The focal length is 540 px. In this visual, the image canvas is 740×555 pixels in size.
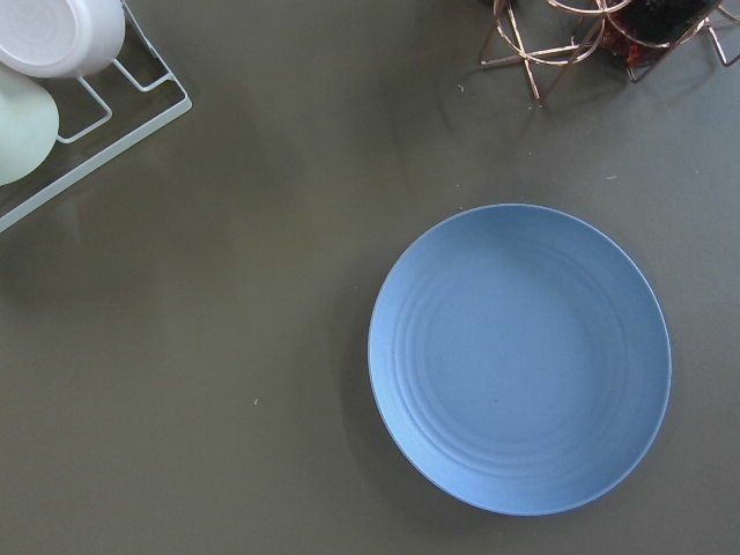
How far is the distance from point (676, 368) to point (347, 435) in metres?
0.266

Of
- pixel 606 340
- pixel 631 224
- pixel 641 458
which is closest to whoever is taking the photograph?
pixel 641 458

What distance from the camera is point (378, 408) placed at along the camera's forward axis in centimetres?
38.2

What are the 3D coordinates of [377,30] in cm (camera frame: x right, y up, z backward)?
(0.6, 21.6, -46.5)

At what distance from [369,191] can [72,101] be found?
0.825ft

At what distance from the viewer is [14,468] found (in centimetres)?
38.3

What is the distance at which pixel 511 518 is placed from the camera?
1.303 ft

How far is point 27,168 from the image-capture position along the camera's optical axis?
1.105 ft

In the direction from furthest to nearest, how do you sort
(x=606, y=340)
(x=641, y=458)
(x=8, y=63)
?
1. (x=606, y=340)
2. (x=641, y=458)
3. (x=8, y=63)

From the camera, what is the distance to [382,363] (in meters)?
0.396

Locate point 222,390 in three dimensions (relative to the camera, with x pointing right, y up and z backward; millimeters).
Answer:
(-110, -83, -402)

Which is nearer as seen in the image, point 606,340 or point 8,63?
point 8,63

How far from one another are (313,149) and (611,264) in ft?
0.832

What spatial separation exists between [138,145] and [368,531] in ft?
1.146

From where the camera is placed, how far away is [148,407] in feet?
1.301

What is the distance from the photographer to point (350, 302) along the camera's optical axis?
0.421m

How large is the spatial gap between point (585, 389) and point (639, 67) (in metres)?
0.285

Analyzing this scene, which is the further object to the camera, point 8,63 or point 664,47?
point 664,47

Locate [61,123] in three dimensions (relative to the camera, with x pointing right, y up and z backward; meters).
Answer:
(-0.248, 0.126, -0.430)

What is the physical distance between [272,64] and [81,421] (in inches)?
12.58

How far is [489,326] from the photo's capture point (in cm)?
42.1

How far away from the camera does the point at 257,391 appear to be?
40.3cm
